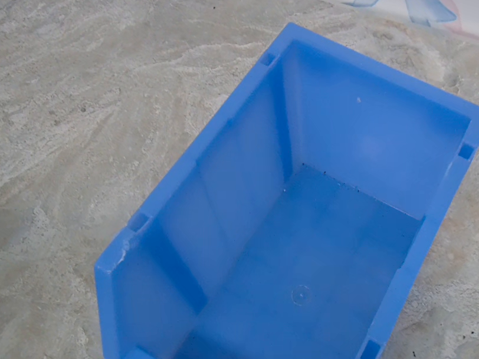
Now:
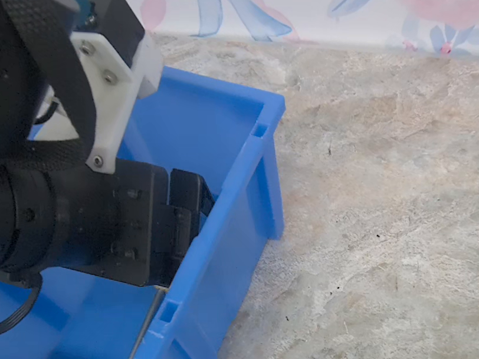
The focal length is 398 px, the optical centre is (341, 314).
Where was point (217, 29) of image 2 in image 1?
[375, 1]
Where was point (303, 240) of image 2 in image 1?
[441, 269]
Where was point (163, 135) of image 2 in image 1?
[325, 127]
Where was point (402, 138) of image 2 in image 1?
out of view
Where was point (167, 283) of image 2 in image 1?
moved
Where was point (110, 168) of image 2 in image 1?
moved
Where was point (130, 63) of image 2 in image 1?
moved
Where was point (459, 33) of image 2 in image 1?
out of view
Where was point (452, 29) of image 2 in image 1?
out of view
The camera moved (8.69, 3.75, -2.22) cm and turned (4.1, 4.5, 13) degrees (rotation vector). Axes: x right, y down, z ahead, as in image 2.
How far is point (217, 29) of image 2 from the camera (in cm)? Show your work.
Match in image 1: (375, 1)
Lens distortion: small, but non-square pixels can throw off triangulation
Depth by eye ~ 51.1 cm
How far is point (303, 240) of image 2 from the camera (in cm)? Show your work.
Match in image 1: (441, 269)
Lens distortion: small
With the camera's turn undone = (441, 269) rotated by (-4.1, -4.5, -13) degrees = (399, 281)
Parallax in x = 399 - 303 = 96 px
Pixels from centre = 399 - 341 = 58 px
Depth = (focal length * move right - pixels from centre * move ahead) / parallax = (398 * 8.69 - 58 * (-2.22)) / 96 = (3458.62 - (-128.76)) / 96 = 3587.38 / 96 = 37.4 cm
